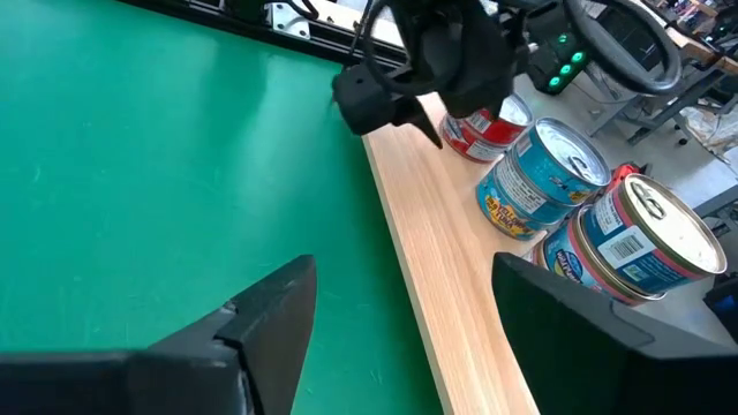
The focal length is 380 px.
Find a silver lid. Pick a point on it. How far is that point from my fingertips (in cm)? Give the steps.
Where the fingertips would meet: at (405, 272), depth ≈ 10.9 cm
Silver lid: at (570, 148), depth ≈ 35.0 cm
Ahead = object depth − fingertip depth = 35.0 − 10.9 = 24.1 cm
Right of the fingertips ≈ 17.8 cm
Down from the fingertips ≈ -7.5 cm
Total distance = √(ahead² + right² + down²) = √(24.1² + 17.8² + (-7.5)²) = 30.9 cm
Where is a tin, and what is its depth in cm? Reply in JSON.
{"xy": [654, 242], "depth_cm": 24.7}
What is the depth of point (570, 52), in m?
3.00
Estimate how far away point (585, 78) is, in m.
3.59
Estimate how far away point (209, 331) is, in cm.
6.3
